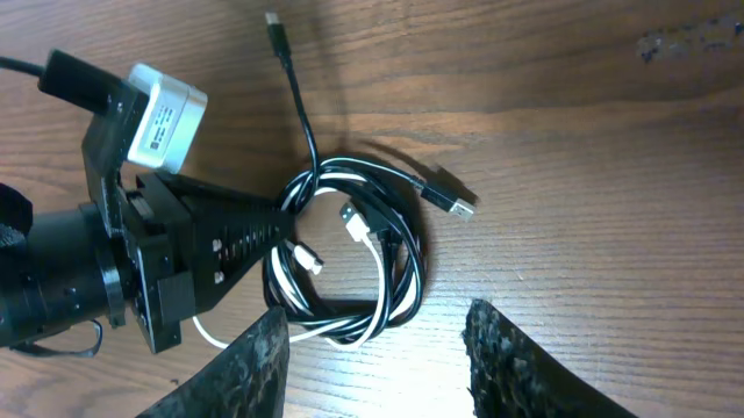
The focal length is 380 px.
Q: Is the small white connector @ (357,226) inside 29 cm of the manipulator's finger tips?
A: Yes.
